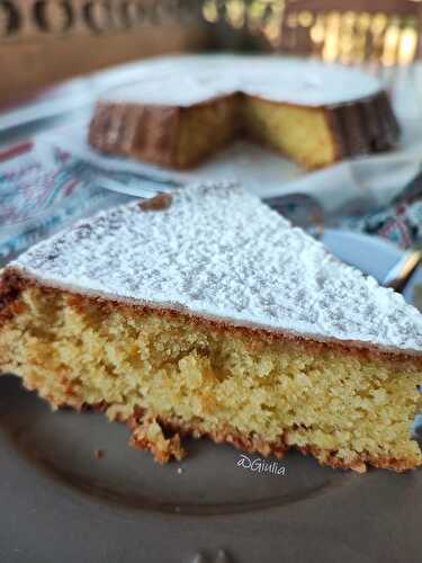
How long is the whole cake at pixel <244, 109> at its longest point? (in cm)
24.0
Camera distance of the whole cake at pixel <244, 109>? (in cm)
70.3
